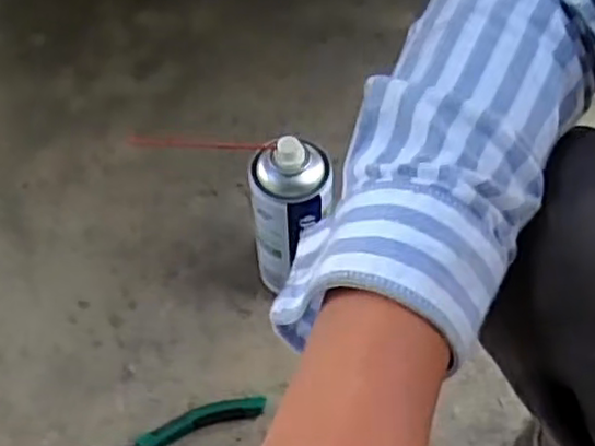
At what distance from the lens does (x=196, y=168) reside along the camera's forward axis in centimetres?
79.5

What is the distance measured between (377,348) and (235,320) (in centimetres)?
49.7

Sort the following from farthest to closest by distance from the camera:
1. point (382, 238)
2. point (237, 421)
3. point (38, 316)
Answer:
1. point (38, 316)
2. point (237, 421)
3. point (382, 238)

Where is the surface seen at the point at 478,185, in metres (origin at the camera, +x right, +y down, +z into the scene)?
(0.060, -0.013, 0.259)

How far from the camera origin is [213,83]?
863 millimetres

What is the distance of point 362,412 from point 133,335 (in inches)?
20.99

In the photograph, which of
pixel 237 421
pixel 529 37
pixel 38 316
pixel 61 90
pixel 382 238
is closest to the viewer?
pixel 382 238

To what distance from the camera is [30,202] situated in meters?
0.787

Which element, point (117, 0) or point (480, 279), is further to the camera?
point (117, 0)

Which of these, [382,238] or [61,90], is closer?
[382,238]

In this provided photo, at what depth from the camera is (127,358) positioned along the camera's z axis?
0.699 m

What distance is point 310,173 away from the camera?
0.604 m

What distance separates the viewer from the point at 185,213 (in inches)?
30.67

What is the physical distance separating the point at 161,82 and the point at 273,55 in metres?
0.136

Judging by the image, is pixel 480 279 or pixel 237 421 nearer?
pixel 480 279

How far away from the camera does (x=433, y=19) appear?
0.302m

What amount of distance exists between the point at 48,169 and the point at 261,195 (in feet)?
1.026

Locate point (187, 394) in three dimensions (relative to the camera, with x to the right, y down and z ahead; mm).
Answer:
(-96, 149, 682)

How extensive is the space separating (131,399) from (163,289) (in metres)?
0.108

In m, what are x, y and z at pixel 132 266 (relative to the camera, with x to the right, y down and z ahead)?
(-0.159, 0.042, 0.752)

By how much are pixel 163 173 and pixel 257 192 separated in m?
0.222

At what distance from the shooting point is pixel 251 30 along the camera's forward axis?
2.981 feet

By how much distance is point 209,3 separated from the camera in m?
0.908
